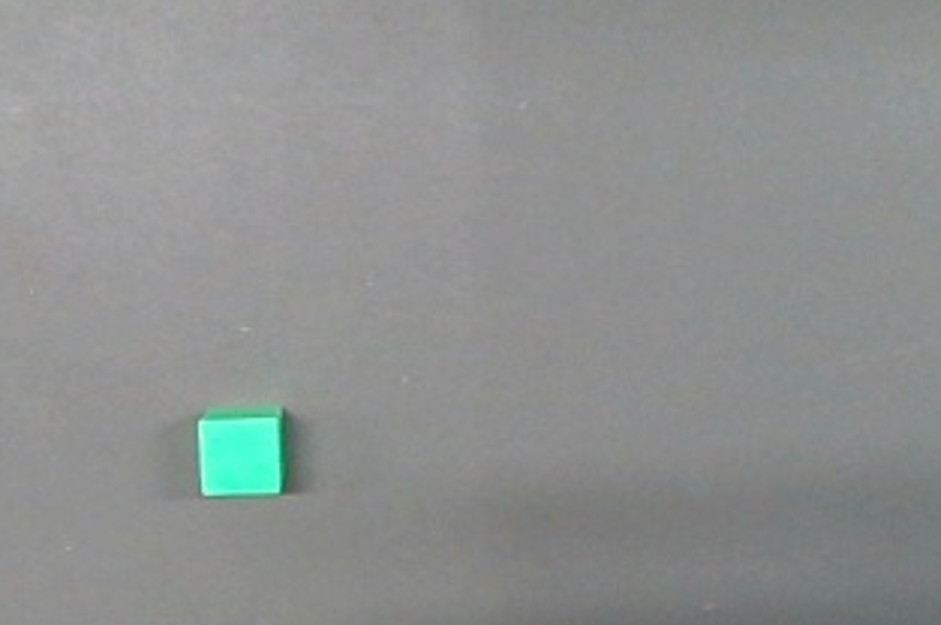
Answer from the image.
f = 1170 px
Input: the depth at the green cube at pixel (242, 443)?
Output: 55.0 cm
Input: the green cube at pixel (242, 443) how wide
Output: 4.0 cm
